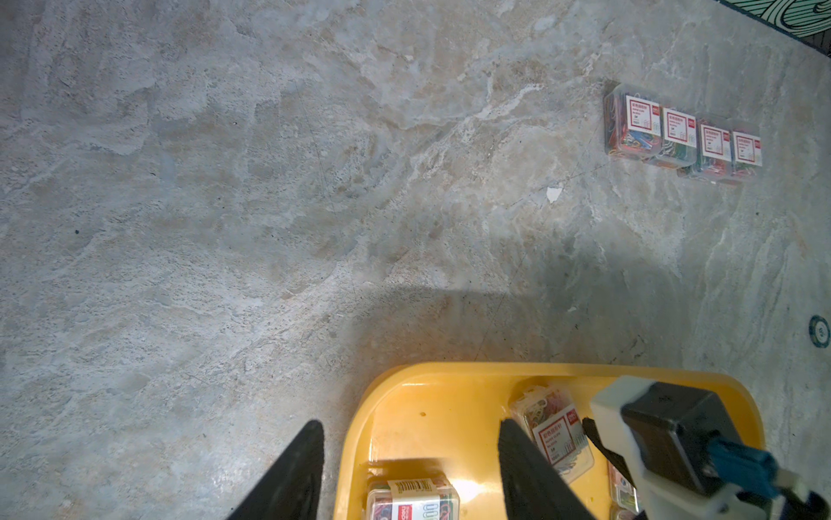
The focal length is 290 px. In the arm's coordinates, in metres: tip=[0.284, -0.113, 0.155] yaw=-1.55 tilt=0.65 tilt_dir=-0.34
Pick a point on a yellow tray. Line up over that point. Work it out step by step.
Yellow tray: pixel (434, 408)
Going straight down, the gripper lands at: (364, 357)
Offset right in the image ≈ 0.056 m
Offset up in the image ≈ -0.041 m
Image right, in the arm's axes = (cos(yaw), sin(yaw)) = (cos(-1.55), sin(-1.55)) = (0.021, -1.000)
Image up, in the arm's axes = (-sin(yaw), cos(yaw)) = (1.000, 0.021)
Move = offset right × image right + offset up × image up = 0.056 × (0.021, -1.000) + (-0.041) × (1.000, 0.021) = (-0.040, -0.057) m
Goal = tip + move = (0.284, -0.113) + (-0.040, -0.057) = (0.244, -0.170) m
Length of the move = √((-0.040)² + (-0.057)²) = 0.070 m
Already lined up (within 0.02 m)? 0.070 ≥ 0.02, so no
